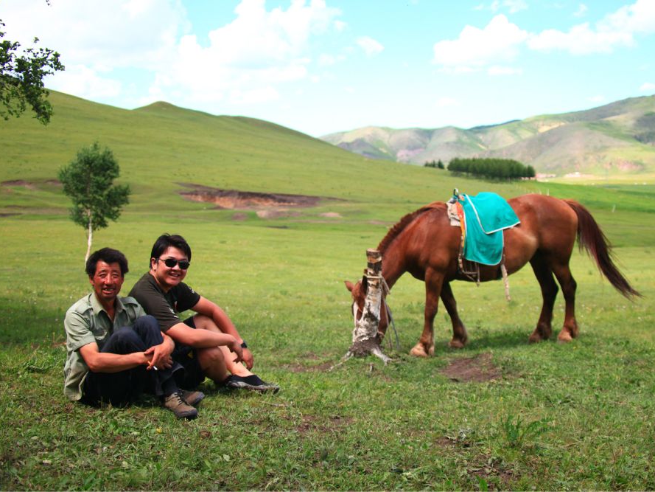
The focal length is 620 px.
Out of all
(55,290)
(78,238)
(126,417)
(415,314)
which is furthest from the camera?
(78,238)

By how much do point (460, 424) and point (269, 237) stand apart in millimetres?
36016

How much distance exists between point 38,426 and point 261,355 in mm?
5189

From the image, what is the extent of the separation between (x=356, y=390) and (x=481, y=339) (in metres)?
5.51

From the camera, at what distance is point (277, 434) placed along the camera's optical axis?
566 cm

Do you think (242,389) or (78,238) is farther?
(78,238)

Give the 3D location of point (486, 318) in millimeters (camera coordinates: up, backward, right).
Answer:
(-1987, -16865, 4380)

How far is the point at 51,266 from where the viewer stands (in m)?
27.7

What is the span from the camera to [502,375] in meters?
8.67

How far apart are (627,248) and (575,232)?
3232 centimetres

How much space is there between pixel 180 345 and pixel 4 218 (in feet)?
144

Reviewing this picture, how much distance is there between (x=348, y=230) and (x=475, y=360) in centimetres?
3962

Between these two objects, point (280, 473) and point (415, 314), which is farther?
point (415, 314)

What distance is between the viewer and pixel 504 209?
11596 millimetres

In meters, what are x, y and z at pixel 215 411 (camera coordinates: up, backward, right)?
(-1.68, -6.29, -1.14)

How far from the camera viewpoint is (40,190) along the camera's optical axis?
61992mm

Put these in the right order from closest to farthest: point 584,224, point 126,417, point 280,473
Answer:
1. point 280,473
2. point 126,417
3. point 584,224

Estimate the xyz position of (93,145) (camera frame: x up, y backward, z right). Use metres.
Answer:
(5.31, -32.96, -12.38)

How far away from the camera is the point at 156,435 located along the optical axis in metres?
5.49

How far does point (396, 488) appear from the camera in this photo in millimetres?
4650

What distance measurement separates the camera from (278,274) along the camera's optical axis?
2788cm

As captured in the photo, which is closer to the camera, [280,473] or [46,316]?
[280,473]

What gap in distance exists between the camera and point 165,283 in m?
6.75
